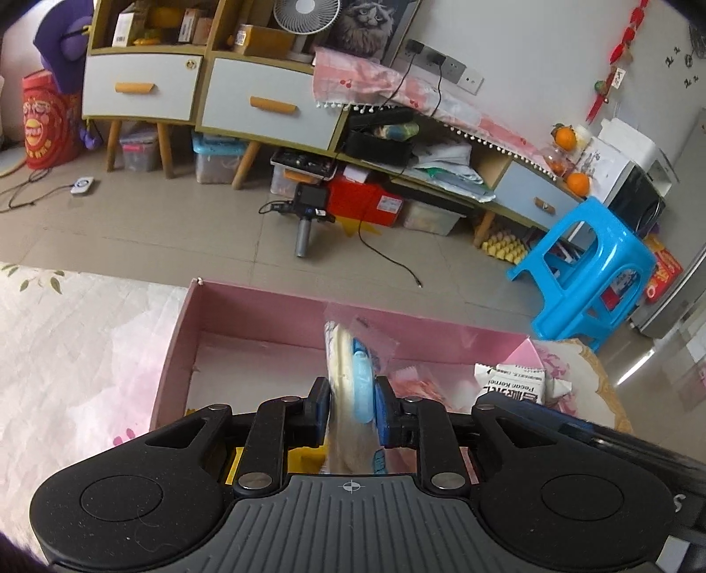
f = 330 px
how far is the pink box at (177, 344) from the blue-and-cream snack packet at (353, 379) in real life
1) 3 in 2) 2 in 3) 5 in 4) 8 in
1)
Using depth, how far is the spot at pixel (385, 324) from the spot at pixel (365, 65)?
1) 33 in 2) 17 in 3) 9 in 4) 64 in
1)
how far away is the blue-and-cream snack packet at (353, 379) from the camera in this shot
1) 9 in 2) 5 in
2)
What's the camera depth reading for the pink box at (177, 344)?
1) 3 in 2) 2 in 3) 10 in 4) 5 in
4)
